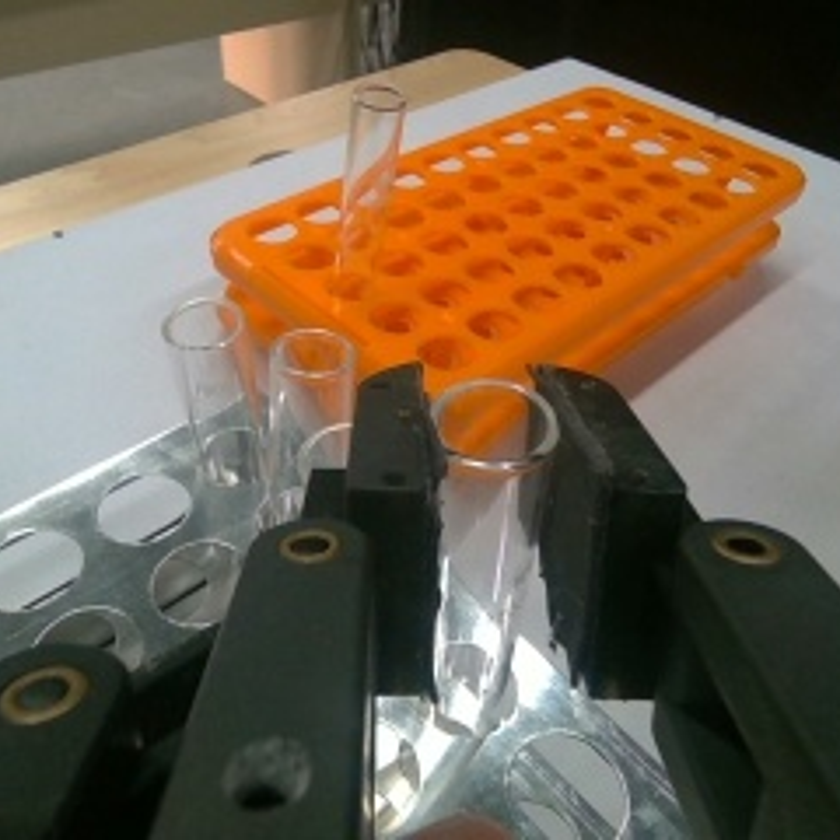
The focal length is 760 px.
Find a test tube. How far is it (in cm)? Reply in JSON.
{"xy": [204, 327], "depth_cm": 14.0}
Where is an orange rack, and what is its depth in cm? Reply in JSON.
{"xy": [586, 211], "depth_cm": 30.9}
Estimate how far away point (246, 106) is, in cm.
207.7
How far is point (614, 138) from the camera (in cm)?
35.5
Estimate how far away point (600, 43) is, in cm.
123.1
